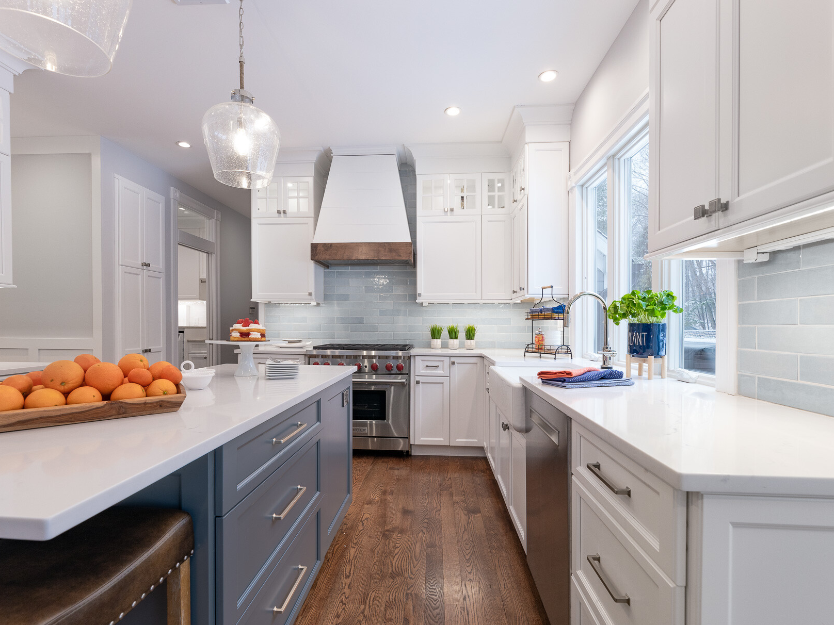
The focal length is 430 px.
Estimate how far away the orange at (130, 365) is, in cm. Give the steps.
Endpoints: (119, 367), (146, 359)
Real size: about 8.6 cm
Apparent size = sqrt((146 - 119)^2 + (367 - 359)^2) = 28 px
Distance from the camera = focal length * real size / apparent size = 430 * 8.6 / 28 = 132.1 cm
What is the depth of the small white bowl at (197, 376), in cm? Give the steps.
Endpoints: (180, 370), (215, 371)
Real size: about 12.4 cm
Apparent size = sqrt((215 - 180)^2 + (371 - 370)^2) = 35 px
Distance from the camera = focal length * real size / apparent size = 430 * 12.4 / 35 = 152.3 cm
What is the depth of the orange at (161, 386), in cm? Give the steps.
Endpoints: (146, 391), (177, 387)
Real size: about 9.0 cm
Apparent size = sqrt((177 - 146)^2 + (391 - 387)^2) = 31 px
Distance from the camera = focal length * real size / apparent size = 430 * 9.0 / 31 = 124.8 cm
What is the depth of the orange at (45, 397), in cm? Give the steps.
Endpoints: (24, 402), (65, 397)
Real size: about 10.2 cm
Apparent size = sqrt((65 - 24)^2 + (402 - 397)^2) = 41 px
Distance from the camera = focal length * real size / apparent size = 430 * 10.2 / 41 = 107.0 cm
